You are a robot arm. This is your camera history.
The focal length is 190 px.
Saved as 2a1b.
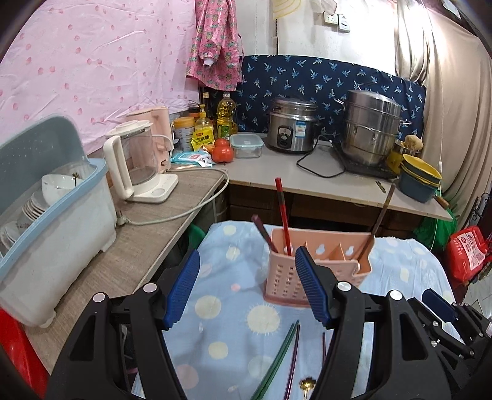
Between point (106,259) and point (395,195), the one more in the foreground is point (106,259).
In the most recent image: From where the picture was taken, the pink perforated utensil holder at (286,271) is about 269 millimeters away.
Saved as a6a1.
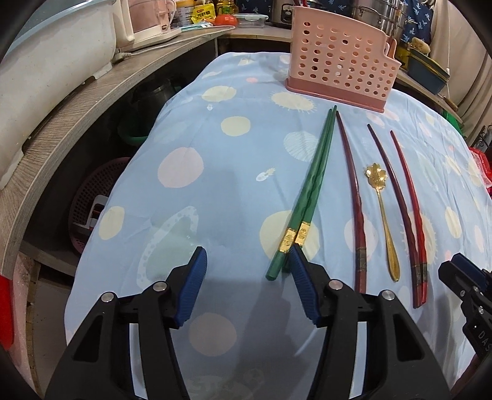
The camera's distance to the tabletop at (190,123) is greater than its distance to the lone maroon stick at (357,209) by 60 millimeters.
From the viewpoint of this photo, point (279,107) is 225 millimeters away.
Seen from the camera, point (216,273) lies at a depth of 119 millimeters.
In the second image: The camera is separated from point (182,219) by 141 millimeters.
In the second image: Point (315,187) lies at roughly 156 millimeters from the camera.
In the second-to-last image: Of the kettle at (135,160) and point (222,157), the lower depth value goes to the kettle at (135,160).
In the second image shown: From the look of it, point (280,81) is 276 millimeters from the camera.
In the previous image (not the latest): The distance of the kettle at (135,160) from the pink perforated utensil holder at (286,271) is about 534 millimeters.
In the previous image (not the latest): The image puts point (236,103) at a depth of 1092 millimeters.
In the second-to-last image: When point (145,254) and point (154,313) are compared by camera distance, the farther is point (145,254).
